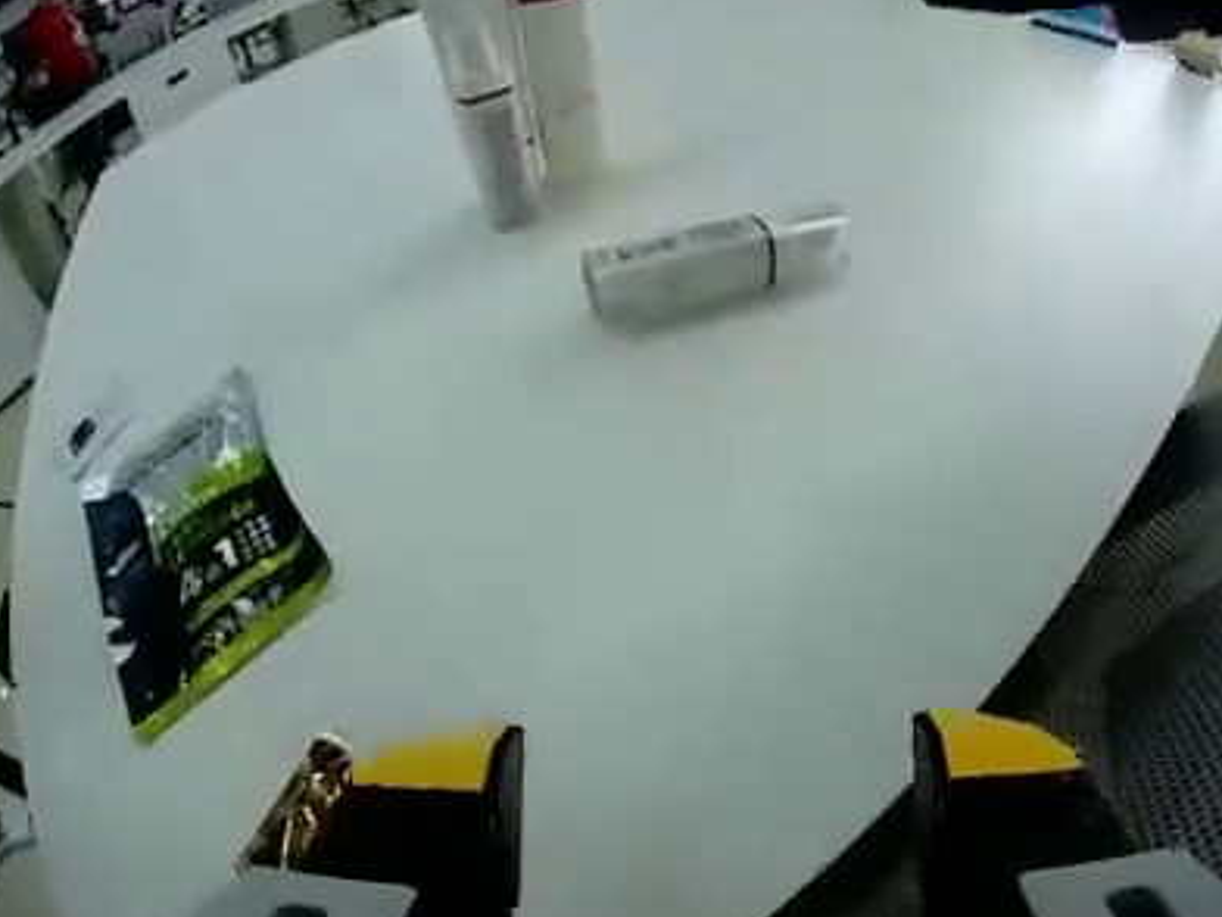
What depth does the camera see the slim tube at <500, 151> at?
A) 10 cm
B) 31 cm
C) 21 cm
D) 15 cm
B
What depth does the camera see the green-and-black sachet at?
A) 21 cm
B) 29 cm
A
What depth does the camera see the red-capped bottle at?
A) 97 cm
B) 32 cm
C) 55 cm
B
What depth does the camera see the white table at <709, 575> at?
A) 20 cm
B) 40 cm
A
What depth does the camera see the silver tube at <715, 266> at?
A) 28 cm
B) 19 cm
A
